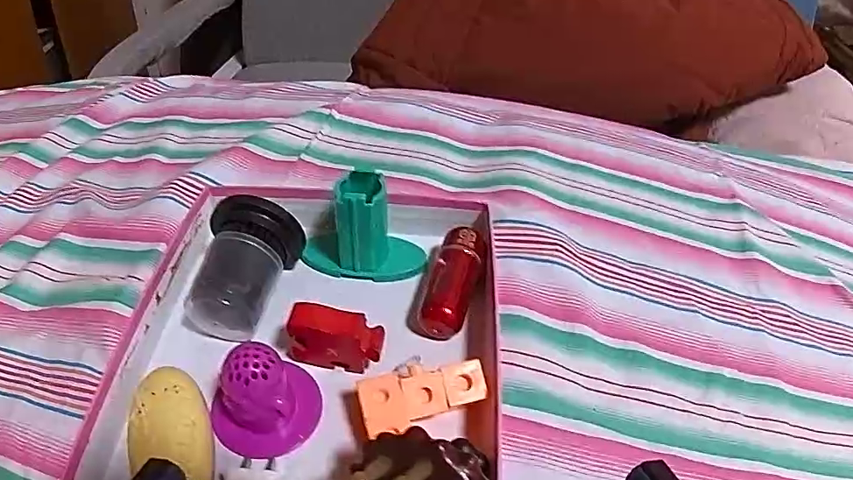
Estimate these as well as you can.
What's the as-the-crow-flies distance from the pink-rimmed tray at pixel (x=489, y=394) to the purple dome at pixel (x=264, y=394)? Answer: 10.3 cm
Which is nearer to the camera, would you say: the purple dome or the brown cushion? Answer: the purple dome
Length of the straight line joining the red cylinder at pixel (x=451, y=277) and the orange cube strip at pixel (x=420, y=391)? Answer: 7.1 cm
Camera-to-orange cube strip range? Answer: 24.7 cm
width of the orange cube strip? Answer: 2.7 cm
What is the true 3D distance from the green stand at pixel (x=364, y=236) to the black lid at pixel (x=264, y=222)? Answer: 5.6 cm
